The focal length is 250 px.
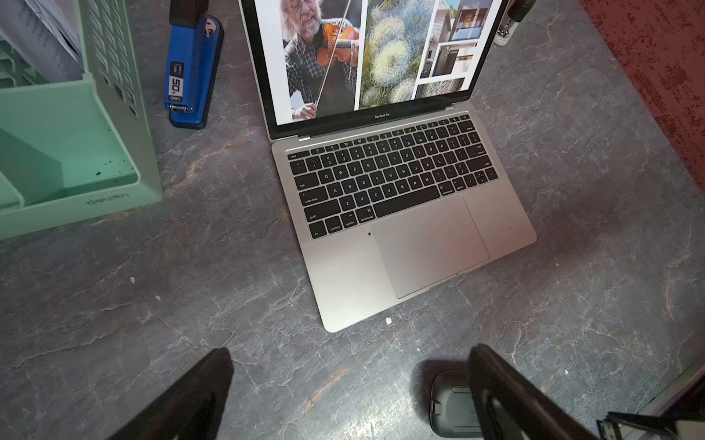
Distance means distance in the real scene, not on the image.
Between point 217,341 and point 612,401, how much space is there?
47.0cm

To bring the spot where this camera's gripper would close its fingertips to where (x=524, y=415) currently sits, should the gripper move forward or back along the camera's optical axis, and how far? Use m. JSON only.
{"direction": "back", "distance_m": 0.029}

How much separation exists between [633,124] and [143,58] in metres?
0.799

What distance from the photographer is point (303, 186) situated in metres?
0.289

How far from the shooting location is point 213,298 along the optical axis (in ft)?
0.811

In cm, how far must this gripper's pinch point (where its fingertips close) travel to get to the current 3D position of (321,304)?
16.8

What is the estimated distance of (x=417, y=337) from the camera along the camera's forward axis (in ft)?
0.914

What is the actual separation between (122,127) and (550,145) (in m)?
0.558

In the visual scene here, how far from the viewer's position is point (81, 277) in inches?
9.06

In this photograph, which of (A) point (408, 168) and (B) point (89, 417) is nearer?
(B) point (89, 417)

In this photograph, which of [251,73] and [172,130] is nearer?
[172,130]

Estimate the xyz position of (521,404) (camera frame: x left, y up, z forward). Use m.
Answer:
(-0.047, -0.048, 0.068)

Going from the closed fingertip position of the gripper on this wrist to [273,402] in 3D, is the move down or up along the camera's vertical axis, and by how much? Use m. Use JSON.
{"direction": "down", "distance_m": 0.113}

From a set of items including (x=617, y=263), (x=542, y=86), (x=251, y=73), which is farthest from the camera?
(x=542, y=86)

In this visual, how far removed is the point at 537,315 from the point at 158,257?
0.445 metres

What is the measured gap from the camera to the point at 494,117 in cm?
39.4

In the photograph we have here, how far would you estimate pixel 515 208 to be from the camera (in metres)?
0.342

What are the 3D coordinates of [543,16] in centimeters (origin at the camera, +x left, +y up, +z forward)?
(-38.7, 37.8, 49.4)

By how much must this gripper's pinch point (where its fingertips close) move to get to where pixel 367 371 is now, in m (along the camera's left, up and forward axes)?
(-0.018, -0.100, 0.163)

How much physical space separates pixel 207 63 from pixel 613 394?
63.6 centimetres

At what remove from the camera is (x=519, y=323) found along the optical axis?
30.8 cm

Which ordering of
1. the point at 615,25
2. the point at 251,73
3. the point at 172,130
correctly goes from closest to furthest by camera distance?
the point at 172,130, the point at 251,73, the point at 615,25

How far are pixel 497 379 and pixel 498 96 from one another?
1.484 ft

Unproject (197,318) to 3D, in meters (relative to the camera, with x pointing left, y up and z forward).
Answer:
(0.148, -0.091, 0.240)

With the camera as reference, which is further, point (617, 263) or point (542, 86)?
point (542, 86)

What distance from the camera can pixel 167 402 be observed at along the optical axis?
67mm

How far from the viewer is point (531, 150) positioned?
0.391m
